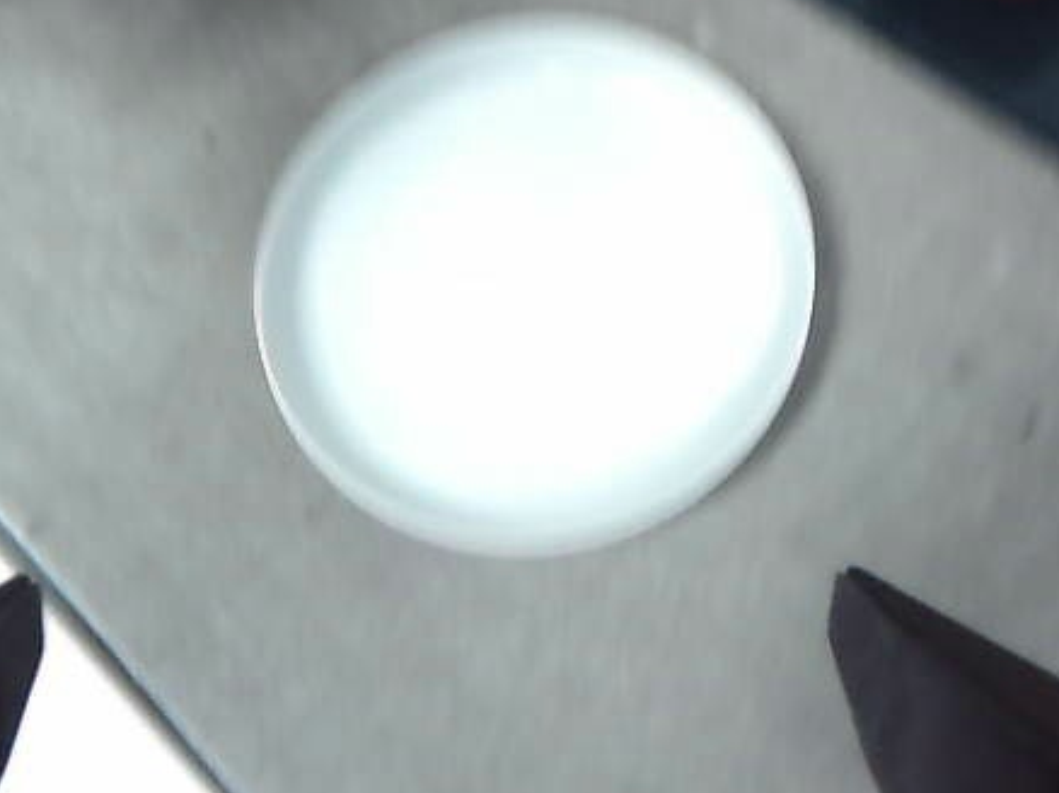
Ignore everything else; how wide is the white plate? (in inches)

7

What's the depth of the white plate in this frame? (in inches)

15

